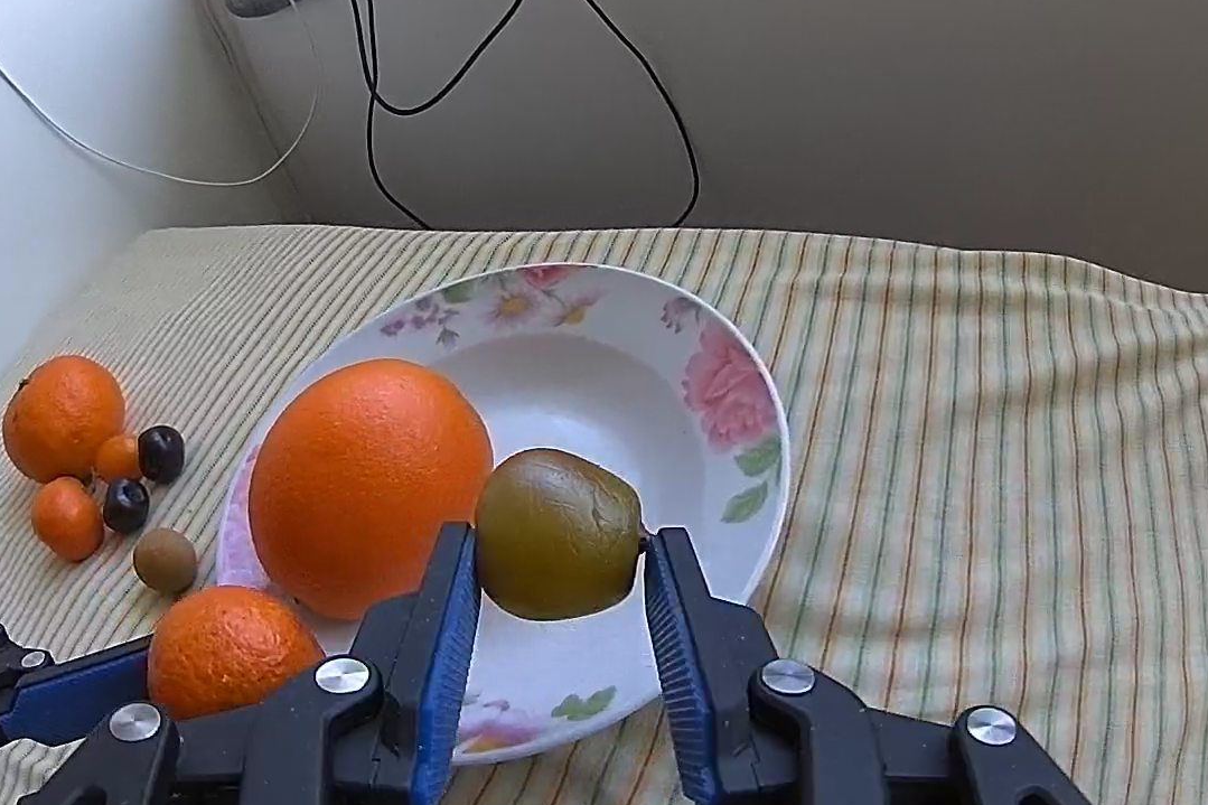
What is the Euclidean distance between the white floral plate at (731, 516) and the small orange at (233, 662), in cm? about 12.3 cm
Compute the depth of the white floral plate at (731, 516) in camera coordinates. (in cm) about 17.2 cm
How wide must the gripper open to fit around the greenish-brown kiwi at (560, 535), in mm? about 29 mm
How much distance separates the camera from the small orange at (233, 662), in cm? about 10.9 cm
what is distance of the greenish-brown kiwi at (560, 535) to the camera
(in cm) about 11.1 cm
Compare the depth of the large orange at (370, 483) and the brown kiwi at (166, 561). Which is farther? the brown kiwi
